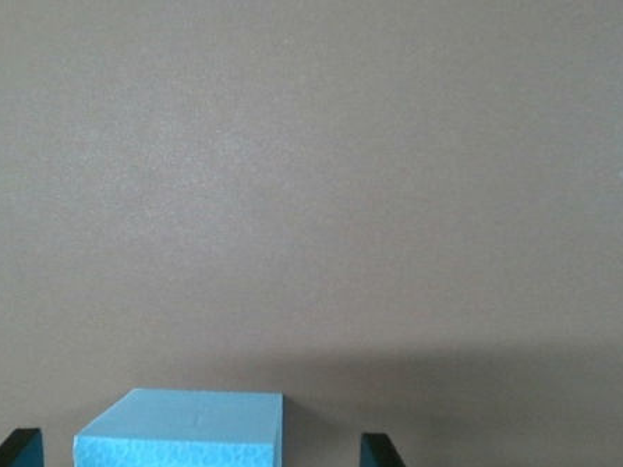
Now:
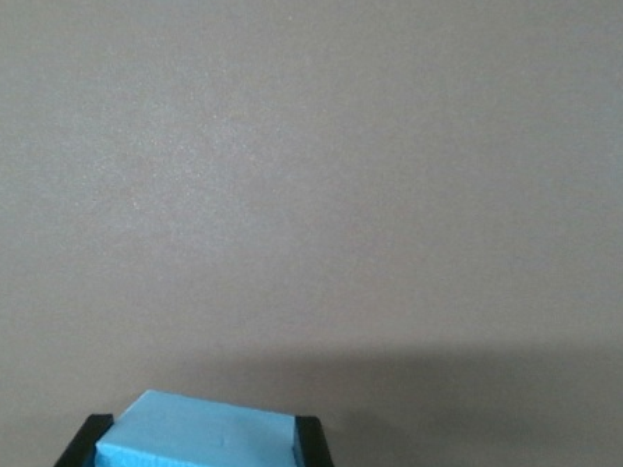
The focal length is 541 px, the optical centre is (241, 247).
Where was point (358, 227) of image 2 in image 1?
[350, 231]
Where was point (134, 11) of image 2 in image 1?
[143, 35]
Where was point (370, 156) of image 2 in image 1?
[360, 166]
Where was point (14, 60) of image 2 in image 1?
[34, 81]
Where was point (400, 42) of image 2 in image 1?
[387, 61]
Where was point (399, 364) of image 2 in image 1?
[388, 354]
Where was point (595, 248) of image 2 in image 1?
[565, 247]
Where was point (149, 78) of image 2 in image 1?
[158, 96]
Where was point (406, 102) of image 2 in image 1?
[392, 116]
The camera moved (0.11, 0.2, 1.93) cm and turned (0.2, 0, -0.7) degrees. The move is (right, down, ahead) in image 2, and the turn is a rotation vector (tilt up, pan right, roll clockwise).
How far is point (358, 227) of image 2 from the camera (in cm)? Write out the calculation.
Match in image 1: (350, 231)
Lens distortion: small
Without the rotation = (350, 231) rotated by (-0.2, 0, 0.7) degrees = (350, 234)
Parallax in x = 350 − 358 = -8 px, too small to triangulate
Depth by eye ≈ 18.9 cm
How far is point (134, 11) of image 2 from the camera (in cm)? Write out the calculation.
Match in image 1: (143, 35)
Lens distortion: small
Without the rotation = (143, 35) rotated by (-0.2, 0, 0.7) degrees = (146, 36)
Parallax in y = 36 − 11 = 25 px
Pixels from centre = 36 − 247 = -211 px
Depth = (focal length × move down − pixels from centre × move ahead) ÷ parallax = (541 × 0.2 − (-211) × 1.93) ÷ 25 = (108.2 − (-407.23)) ÷ 25 = 515.43 ÷ 25 = 20.6 cm
